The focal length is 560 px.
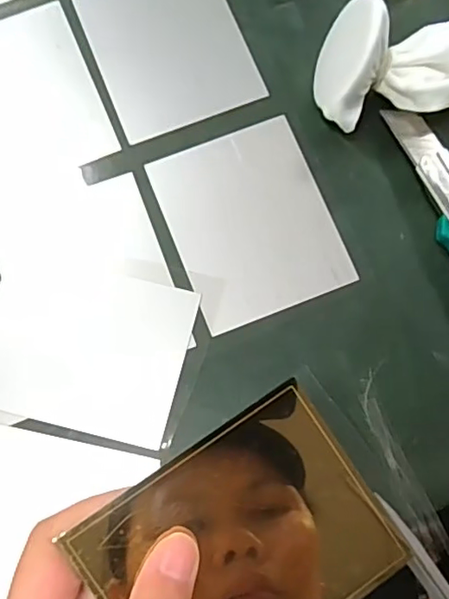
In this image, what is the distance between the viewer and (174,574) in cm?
18.0

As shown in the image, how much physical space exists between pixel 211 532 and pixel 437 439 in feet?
0.62

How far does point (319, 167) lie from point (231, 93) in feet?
0.20

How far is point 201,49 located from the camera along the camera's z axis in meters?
0.33

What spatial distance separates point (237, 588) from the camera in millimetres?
355

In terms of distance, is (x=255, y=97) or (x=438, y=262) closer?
(x=438, y=262)

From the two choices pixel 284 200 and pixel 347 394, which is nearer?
pixel 347 394

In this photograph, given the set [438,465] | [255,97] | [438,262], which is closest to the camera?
[438,465]

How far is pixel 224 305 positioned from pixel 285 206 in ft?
0.20

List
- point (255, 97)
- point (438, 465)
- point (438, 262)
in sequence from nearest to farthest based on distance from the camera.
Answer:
point (438, 465)
point (438, 262)
point (255, 97)

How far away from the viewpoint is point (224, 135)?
1.016ft

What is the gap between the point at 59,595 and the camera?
0.18m

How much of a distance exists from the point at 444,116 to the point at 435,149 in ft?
0.07

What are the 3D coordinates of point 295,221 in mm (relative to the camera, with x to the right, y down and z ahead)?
(38, -39, 295)

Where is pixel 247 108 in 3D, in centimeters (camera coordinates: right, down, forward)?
(1.3, -10.1, 31.5)

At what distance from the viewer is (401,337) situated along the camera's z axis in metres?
0.28

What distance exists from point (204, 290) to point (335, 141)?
0.11 meters

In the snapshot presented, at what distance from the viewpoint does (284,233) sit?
293 millimetres

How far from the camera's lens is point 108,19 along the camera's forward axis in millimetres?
333

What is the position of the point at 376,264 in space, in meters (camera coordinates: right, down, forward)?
(0.078, -0.017, 0.287)

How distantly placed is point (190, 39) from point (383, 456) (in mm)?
246

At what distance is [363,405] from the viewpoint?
0.27m
